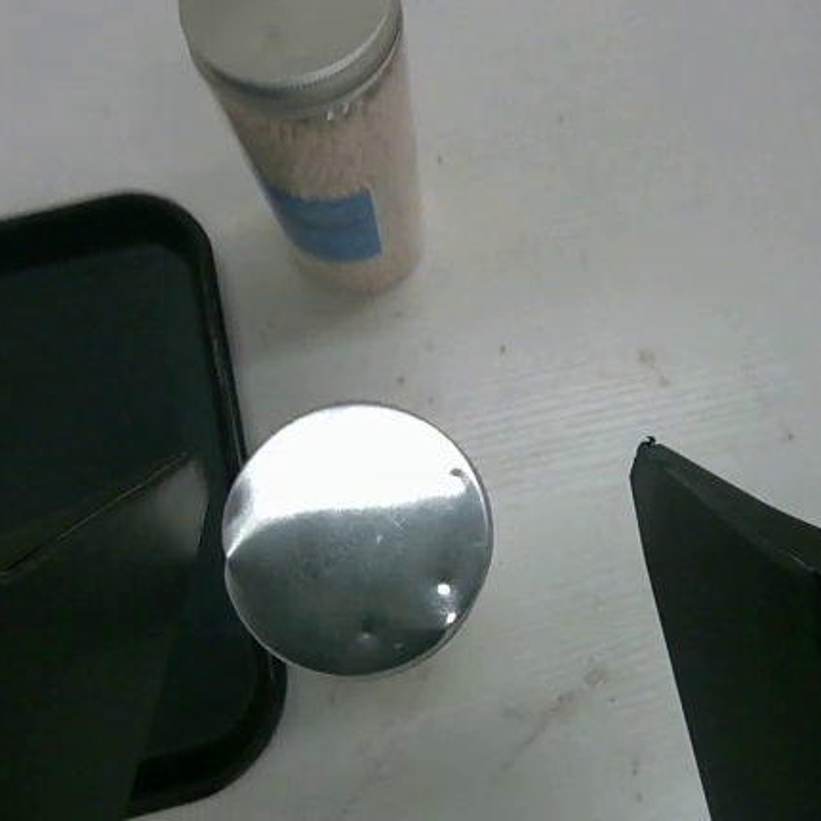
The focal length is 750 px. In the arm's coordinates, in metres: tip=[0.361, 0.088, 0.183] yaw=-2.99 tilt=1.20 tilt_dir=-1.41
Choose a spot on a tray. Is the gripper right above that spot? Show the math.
Tray: at (42, 355)
Going straight down, the gripper lands at: (449, 546)
Gap right in the picture ≈ -0.176 m
Gap up in the picture ≈ 0.084 m
Picture right, in the arm's axes = (cos(yaw), sin(yaw)) = (cos(-2.99), sin(-2.99)) = (-0.989, -0.151)
Picture up, in the arm's axes = (-sin(yaw), cos(yaw)) = (0.151, -0.989)
Move = gap right * picture right + gap up * picture up = -0.176 * (-0.989, -0.151) + 0.084 * (0.151, -0.989) = (0.187, -0.057) m
Goal = tip + move = (0.361, 0.088) + (0.187, -0.057) = (0.548, 0.031) m
Length of the move = sqrt(0.187^2 + (-0.057)^2) = 0.195 m
Lined up (within 0.02 m)? 0.195 >= 0.02, so no
